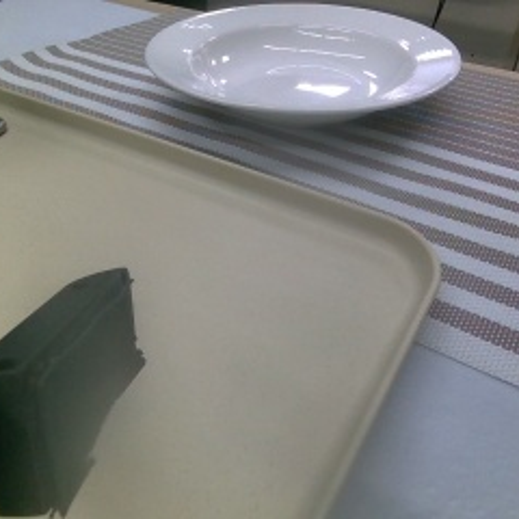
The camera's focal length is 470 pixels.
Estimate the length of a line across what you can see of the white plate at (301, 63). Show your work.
Actual size: about 19.5 cm
Edges: (150, 64), (459, 64)
Size in pixels = 459 - 150 = 309 px
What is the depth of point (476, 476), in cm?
13.7
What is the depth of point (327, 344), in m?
0.170
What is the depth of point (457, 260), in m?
0.207
